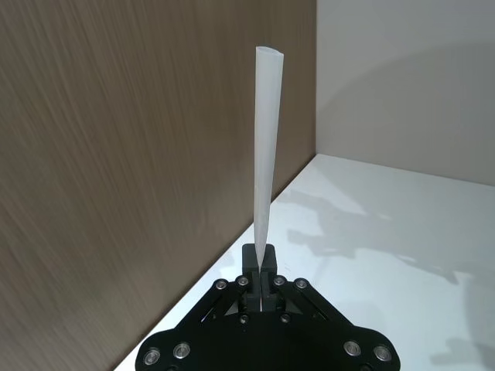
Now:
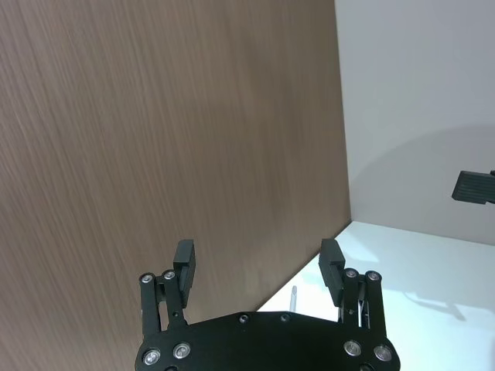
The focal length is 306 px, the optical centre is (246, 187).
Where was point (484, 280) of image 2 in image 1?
[453, 217]
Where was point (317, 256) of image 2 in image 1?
[280, 195]
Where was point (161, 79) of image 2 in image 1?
out of view
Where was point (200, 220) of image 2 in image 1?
[138, 165]
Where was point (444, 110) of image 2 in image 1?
[438, 21]
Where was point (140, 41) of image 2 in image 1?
out of view
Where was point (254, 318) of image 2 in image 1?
on the gripper
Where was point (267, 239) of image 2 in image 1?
[227, 181]
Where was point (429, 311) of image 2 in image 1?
[402, 255]
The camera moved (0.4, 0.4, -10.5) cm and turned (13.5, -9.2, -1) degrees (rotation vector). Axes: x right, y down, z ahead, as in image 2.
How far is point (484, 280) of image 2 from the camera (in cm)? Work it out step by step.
In image 1: (453, 217)
Lens distortion: small
Without the rotation = (453, 217) rotated by (-13.5, 9.2, 1) degrees = (549, 308)
Parallax in x = 549 - 484 = 65 px
Pixels from centre = 549 - 246 = 303 px
Depth = (focal length × move right - pixels from centre × move ahead) / parallax = (306 × 0.4 - 303 × (-10.5)) / 65 = (122.4 - (-3181.5)) / 65 = 3303.9 / 65 = 50.8 cm
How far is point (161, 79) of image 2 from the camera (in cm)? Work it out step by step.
In image 1: out of view, so can't triangulate
Depth by eye ≈ 36.5 cm
